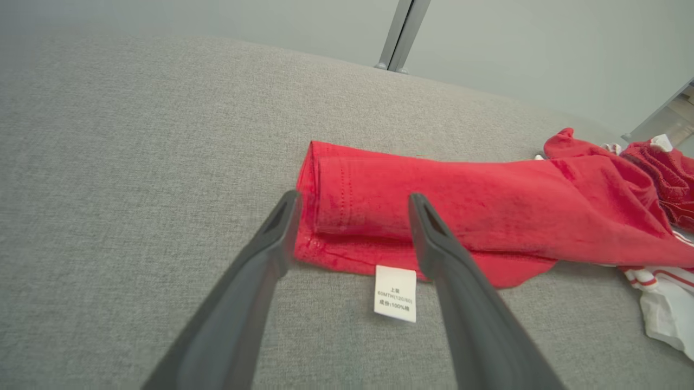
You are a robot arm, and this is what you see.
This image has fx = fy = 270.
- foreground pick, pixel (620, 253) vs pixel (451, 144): Pixel (620, 253).
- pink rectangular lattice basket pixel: Not in view.
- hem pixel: (347, 254)
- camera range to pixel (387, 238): 17.7 cm.
